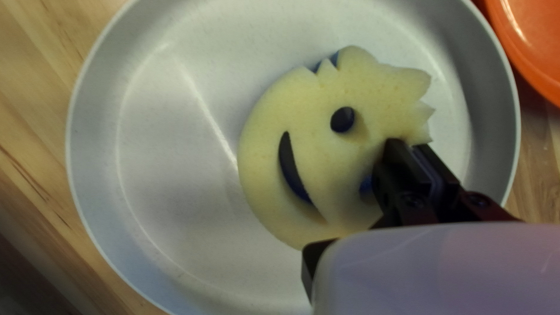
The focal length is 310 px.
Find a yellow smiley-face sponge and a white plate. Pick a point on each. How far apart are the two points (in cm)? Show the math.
Yellow smiley-face sponge: pixel (324, 144), depth: about 15.5 cm
White plate: pixel (144, 131), depth: about 18.6 cm
Difference in the image plane: about 10.4 cm
Depth difference = 18.6 - 15.5 = 3.1 cm
Straight-line distance = sqrt(difference in the image plane^2 + depth difference^2) = sqrt(10.4^2 + 3.1^2) = 10.9 cm
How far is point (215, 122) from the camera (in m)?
0.19
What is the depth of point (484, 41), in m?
0.15
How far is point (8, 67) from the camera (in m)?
0.17
